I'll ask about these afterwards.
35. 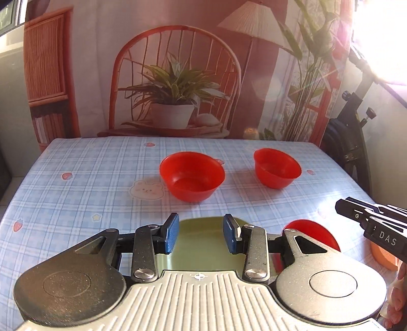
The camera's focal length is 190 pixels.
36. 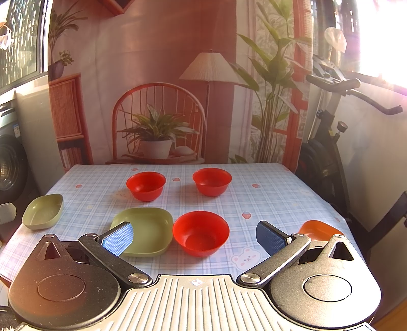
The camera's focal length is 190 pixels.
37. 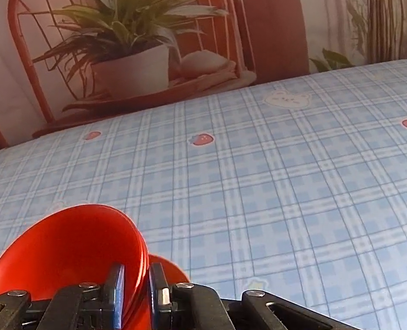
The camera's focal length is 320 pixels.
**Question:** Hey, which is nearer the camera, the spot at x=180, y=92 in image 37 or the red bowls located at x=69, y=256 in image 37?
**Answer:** red bowls located at x=69, y=256 in image 37

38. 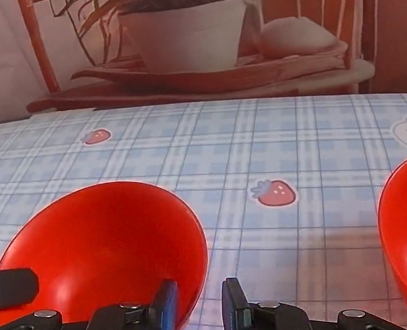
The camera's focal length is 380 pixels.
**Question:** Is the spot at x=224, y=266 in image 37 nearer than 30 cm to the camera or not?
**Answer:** yes

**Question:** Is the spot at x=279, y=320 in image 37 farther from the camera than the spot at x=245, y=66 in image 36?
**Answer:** no

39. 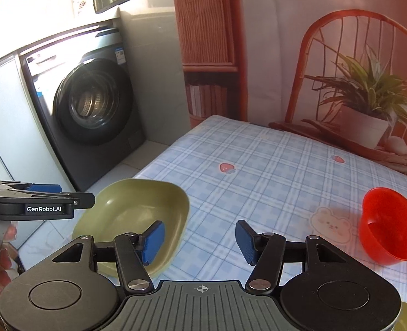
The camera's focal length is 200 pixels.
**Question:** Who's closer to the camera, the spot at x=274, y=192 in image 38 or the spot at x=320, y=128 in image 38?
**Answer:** spot at x=274, y=192 in image 38

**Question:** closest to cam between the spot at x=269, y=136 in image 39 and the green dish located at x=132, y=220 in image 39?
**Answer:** green dish located at x=132, y=220 in image 39

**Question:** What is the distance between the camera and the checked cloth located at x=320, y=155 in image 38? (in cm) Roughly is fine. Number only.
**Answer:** 28

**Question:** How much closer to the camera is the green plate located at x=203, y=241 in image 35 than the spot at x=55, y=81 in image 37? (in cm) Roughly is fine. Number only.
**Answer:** 30

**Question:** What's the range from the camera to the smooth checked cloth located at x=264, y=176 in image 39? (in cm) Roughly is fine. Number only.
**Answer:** 33

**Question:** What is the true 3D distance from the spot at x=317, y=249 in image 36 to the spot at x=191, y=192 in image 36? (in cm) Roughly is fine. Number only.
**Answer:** 52

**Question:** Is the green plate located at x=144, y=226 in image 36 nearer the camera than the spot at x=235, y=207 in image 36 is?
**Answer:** yes

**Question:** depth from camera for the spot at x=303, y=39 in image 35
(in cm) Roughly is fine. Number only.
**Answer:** 48

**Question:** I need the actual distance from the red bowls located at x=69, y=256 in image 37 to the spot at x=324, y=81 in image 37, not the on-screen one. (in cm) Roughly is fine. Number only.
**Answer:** 43

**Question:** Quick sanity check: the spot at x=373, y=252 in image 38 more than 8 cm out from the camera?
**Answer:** yes

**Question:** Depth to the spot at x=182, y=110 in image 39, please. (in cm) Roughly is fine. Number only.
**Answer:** 117

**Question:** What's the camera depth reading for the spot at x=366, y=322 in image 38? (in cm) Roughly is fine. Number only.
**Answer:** 8

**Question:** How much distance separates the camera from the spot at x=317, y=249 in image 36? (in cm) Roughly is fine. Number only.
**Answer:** 7

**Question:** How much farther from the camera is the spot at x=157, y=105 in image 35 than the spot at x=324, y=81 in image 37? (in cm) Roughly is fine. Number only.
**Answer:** 9

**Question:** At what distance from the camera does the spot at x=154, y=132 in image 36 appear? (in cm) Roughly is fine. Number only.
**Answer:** 79

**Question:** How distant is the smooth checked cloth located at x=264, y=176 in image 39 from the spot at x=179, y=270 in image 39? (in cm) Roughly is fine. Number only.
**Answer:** 20

